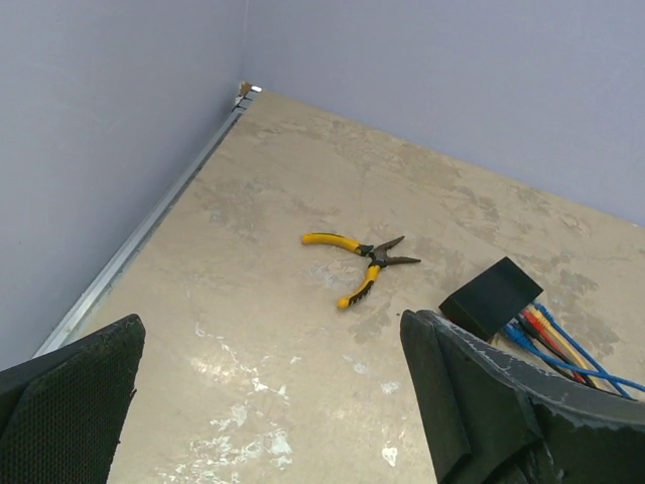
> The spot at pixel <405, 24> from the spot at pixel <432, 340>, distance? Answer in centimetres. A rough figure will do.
63 cm.
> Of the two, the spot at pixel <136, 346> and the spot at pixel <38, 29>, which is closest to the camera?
The spot at pixel <136, 346>.
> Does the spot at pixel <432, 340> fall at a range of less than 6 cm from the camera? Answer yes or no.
No.
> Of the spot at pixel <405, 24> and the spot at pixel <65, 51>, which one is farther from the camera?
The spot at pixel <405, 24>.
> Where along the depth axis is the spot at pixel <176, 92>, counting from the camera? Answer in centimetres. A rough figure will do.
56 cm.
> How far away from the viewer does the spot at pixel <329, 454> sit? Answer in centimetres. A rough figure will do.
42 cm.
